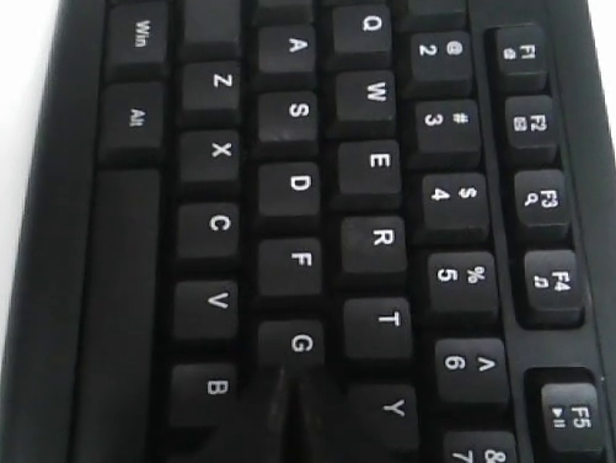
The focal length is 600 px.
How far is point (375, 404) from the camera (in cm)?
12.6
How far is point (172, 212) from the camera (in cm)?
14.4
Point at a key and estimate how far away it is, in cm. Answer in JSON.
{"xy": [133, 107], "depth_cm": 15.1}
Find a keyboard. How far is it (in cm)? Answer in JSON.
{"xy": [360, 190], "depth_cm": 14.0}
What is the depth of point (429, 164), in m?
0.142
